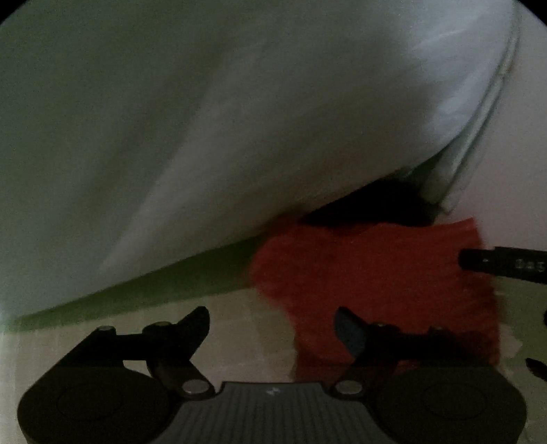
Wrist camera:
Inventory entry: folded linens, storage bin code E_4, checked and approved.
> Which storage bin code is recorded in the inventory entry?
The recorded storage bin code is E_4.
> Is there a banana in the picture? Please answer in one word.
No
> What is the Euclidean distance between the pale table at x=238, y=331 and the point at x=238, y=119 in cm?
approx. 18.8 cm
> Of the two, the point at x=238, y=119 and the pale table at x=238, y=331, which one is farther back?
the pale table
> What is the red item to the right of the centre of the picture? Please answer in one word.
Cloth
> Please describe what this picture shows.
The picture shows a pale surface with a green band, a large whitish sheet of material across the upper part, a piece of red fabric to the right, and black gripper fingers along the bottom edge.
